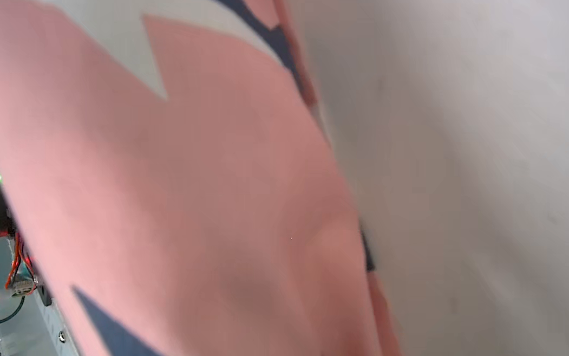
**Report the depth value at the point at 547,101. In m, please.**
about 0.063 m

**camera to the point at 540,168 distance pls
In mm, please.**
about 66 mm

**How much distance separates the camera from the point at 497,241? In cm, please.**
about 7.4 cm

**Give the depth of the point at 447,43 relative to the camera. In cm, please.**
about 7.1 cm

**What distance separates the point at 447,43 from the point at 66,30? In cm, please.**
about 6.4 cm

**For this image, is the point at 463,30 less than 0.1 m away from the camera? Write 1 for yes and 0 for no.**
1

